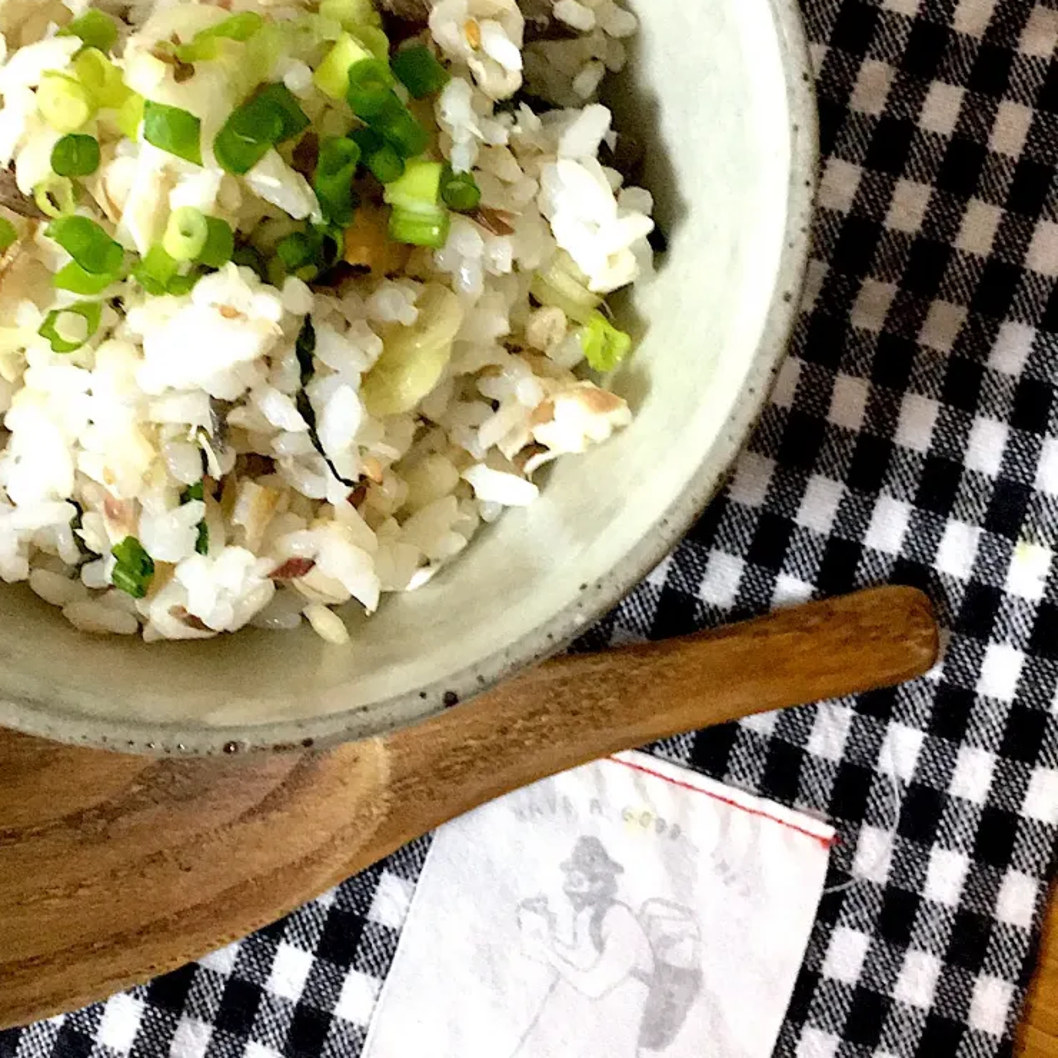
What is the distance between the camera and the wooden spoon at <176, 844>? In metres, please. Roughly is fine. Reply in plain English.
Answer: From the lens, the wooden spoon at <176, 844> is about 0.30 metres away.
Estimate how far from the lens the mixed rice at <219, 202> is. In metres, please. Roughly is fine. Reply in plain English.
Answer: The mixed rice at <219, 202> appears at a camera distance of 0.24 metres.
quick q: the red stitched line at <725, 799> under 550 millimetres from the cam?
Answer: yes
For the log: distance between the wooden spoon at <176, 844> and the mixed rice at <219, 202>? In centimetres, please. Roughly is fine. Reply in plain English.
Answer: From the wooden spoon at <176, 844> to the mixed rice at <219, 202> it is 10 centimetres.
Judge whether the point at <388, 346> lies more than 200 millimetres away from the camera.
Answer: yes
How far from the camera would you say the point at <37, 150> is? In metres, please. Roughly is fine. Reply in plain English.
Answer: The distance between the lens and the point at <37, 150> is 0.24 metres.
